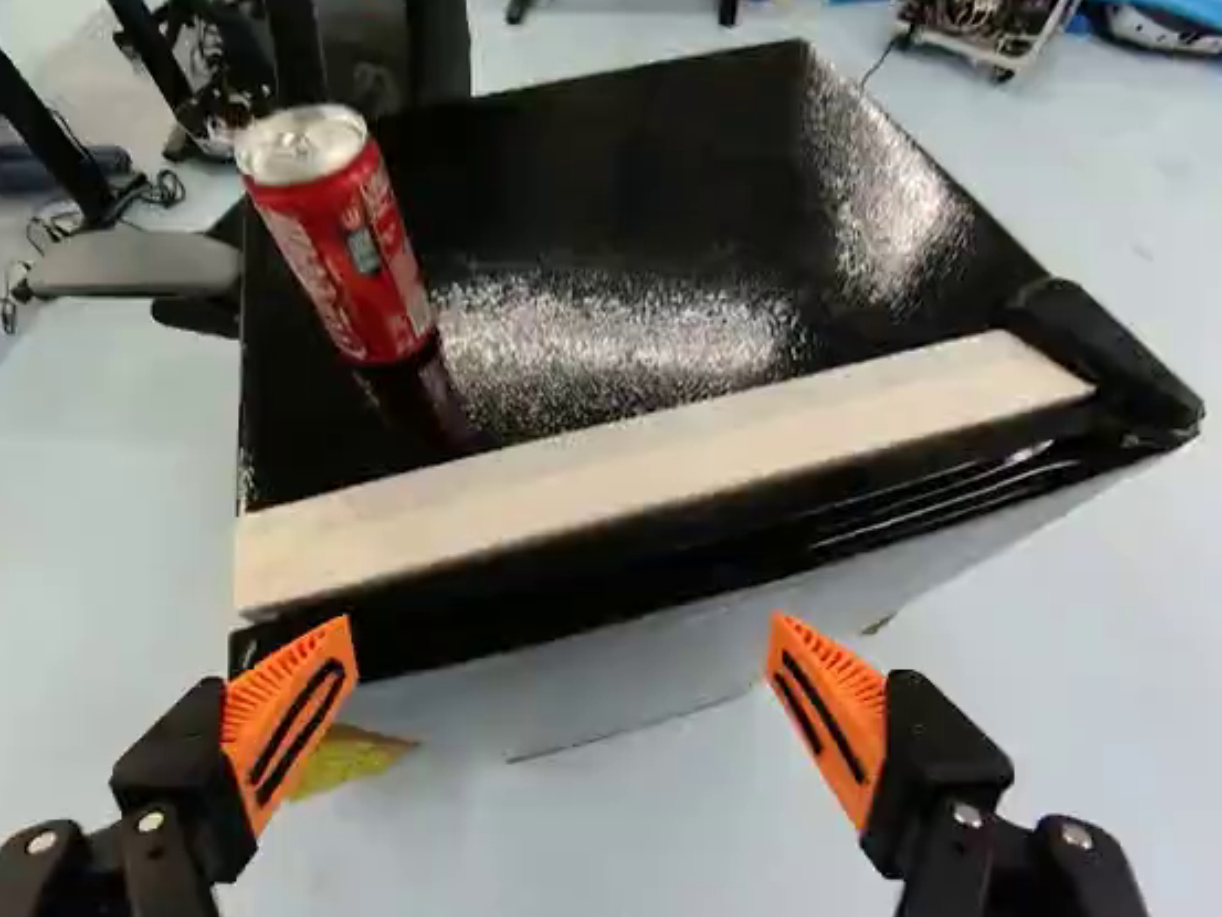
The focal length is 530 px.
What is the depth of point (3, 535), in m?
1.227
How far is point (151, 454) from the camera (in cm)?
131.4
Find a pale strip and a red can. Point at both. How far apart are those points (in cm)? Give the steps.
Pale strip: pixel (480, 504), depth ≈ 25.3 cm
Red can: pixel (312, 166), depth ≈ 21.3 cm
Gap across the image ≈ 15.0 cm
Depth gap = 25.3 − 21.3 = 4.0 cm
Total distance = √(gap across the image² + depth gap²) = √(15.0² + 4.0²) = 15.5 cm
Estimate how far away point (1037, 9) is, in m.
1.710
